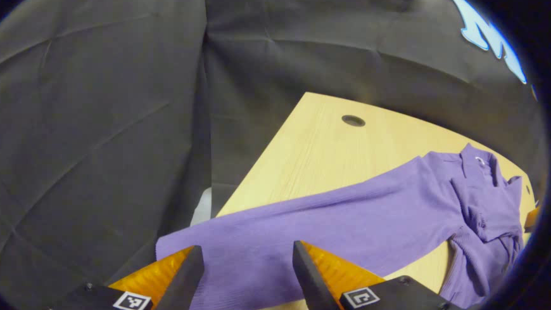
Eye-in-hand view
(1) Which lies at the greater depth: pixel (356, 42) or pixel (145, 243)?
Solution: Comparing how far pixel (356, 42) and pixel (145, 243) are from the camera, the farther is pixel (145, 243).
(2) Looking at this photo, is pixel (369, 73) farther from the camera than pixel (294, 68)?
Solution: no
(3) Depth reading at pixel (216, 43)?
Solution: Measured from the camera, pixel (216, 43) is 72.0 centimetres away.
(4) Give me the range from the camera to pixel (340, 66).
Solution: The scene depth at pixel (340, 66) is 58.4 centimetres.
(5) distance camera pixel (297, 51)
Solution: Pixel (297, 51) sits 62.2 centimetres from the camera.
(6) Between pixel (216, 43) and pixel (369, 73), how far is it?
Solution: The 3D distance between pixel (369, 73) and pixel (216, 43) comes to 62.1 centimetres.
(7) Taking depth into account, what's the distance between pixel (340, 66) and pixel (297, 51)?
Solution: As the crow flies, pixel (340, 66) to pixel (297, 51) is 16.1 centimetres.
